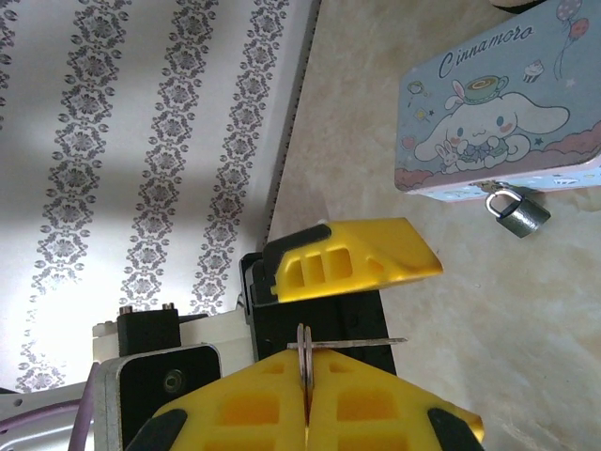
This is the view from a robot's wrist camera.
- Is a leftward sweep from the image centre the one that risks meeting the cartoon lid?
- no
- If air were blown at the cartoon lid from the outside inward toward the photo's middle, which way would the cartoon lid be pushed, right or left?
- left
